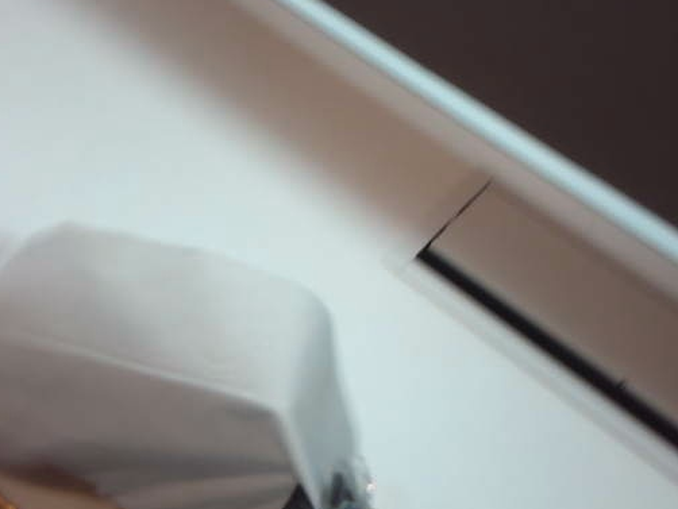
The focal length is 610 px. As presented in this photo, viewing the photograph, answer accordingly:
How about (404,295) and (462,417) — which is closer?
(462,417)

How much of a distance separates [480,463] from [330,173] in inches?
6.79

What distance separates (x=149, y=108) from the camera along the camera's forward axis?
0.340 metres

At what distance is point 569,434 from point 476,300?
3.02 inches

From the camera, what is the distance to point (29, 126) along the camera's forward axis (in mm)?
310

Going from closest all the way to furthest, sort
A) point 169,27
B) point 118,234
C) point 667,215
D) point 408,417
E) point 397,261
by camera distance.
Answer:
point 408,417 < point 118,234 < point 397,261 < point 667,215 < point 169,27

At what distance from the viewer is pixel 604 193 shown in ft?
1.298

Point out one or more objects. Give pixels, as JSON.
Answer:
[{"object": "tissue", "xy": [149, 371]}]

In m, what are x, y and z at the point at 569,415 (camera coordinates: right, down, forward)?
(0.107, 0.074, 0.279)

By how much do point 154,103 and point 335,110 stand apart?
10.6cm

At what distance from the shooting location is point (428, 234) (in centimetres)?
33.2

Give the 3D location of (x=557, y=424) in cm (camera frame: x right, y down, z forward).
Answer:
(9.9, 7.7, 27.4)

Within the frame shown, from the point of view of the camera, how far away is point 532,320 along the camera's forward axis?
31.1 centimetres

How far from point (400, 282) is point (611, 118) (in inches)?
6.34

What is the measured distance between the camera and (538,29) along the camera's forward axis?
34.2 cm

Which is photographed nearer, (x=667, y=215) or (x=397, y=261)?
(x=397, y=261)

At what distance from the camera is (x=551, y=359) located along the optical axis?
297 millimetres

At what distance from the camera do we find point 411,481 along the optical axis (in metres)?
0.242
